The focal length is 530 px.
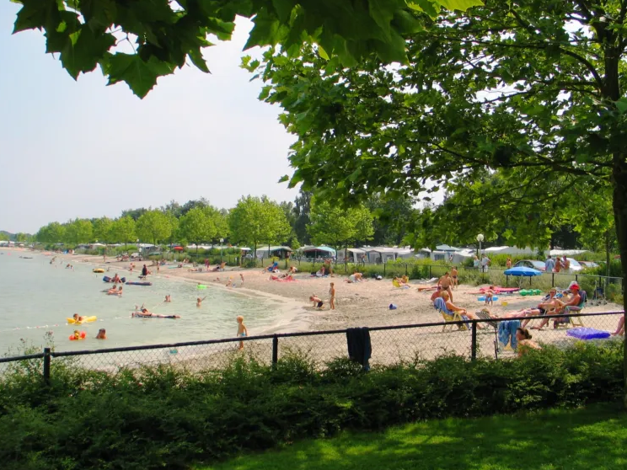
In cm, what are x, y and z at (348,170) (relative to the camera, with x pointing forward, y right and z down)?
(636, 42, -78)

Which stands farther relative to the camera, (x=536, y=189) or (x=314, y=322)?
(x=314, y=322)

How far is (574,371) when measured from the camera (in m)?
7.82

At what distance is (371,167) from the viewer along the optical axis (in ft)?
20.5

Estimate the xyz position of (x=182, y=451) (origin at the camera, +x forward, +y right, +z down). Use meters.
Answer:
(5.54, -1.37, 2.27)

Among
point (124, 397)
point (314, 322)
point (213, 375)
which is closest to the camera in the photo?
point (124, 397)

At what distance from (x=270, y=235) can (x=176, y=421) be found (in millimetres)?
62399

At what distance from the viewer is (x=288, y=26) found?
2123 mm

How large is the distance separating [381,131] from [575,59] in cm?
274

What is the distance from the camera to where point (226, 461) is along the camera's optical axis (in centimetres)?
573

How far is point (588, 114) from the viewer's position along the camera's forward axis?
4.87 m

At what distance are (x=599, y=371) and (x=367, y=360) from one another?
3.36m

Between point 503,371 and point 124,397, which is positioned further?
point 503,371

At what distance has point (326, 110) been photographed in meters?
5.68

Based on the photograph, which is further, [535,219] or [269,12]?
[535,219]

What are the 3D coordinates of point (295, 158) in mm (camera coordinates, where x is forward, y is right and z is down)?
(6622, -227, -957)

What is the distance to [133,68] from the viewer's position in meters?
2.41

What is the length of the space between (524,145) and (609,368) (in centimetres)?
413

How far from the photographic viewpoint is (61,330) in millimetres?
26527

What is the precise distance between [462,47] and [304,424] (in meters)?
4.93

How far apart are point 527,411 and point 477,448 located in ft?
6.07

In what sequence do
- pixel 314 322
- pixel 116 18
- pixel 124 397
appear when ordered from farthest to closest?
1. pixel 314 322
2. pixel 124 397
3. pixel 116 18

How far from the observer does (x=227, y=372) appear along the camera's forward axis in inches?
276
